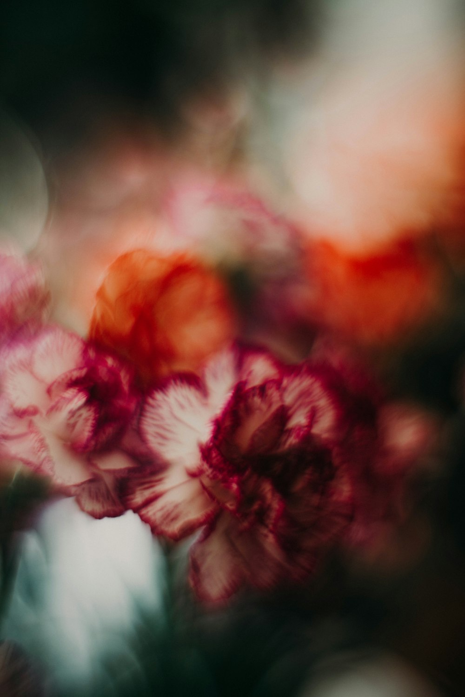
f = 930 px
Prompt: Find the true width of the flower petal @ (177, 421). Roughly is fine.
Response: Approx. 2 cm

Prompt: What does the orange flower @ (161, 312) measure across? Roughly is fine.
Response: Approx. 3 cm

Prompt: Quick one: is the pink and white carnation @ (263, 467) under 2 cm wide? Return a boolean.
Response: False

